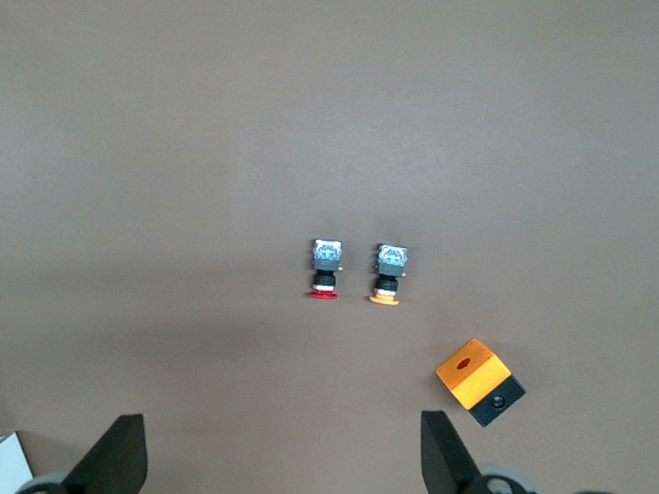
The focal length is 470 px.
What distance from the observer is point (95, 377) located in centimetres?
62.9

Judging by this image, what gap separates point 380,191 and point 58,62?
1.467ft

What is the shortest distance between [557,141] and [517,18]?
0.17 meters

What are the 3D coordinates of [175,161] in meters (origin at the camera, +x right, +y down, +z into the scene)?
(-0.202, -0.112, 0.606)

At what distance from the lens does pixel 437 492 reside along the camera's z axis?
127 mm

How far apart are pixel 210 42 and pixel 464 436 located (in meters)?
0.64

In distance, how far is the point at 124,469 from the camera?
131 millimetres

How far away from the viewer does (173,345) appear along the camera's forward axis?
0.63 metres

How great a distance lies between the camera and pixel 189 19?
0.59 metres

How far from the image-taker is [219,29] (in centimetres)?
59.1

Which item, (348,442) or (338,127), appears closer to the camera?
(338,127)

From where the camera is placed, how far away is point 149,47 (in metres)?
0.59

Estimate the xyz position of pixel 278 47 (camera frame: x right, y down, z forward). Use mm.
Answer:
(-66, -255, 597)

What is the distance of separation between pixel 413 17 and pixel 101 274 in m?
0.53

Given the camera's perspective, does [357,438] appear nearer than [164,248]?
No

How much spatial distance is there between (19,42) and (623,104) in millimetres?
786

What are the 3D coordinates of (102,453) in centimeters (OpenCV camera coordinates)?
(-6.0, 5.4, 12.0)

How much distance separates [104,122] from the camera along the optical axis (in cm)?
59.6

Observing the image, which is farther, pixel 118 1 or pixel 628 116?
pixel 628 116

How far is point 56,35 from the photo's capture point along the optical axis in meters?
0.58

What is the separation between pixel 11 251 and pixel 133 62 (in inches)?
11.76
